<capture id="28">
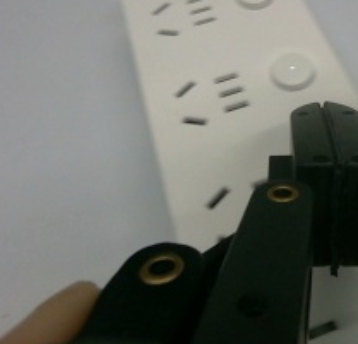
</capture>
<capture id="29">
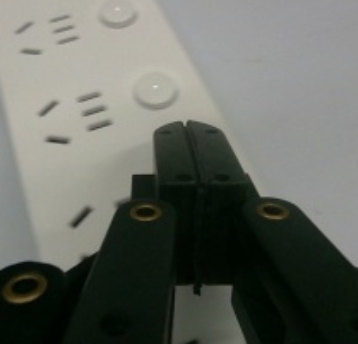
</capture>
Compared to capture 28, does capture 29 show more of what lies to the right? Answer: Yes.
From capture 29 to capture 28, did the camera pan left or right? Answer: Left.
